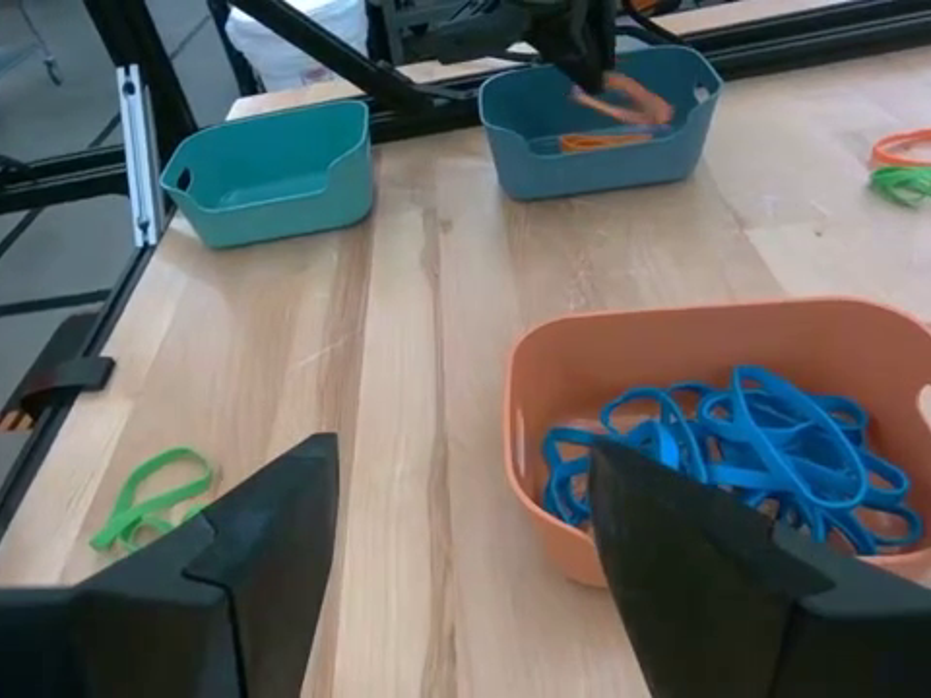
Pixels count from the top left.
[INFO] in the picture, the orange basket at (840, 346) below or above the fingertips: above
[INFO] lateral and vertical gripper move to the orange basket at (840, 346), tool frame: 0.164 m right, 0.031 m down
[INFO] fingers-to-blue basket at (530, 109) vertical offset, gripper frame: 0.061 m up
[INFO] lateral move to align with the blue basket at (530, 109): 0.082 m right
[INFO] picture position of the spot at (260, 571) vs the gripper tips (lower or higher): lower
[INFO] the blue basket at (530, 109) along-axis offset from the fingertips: 0.419 m
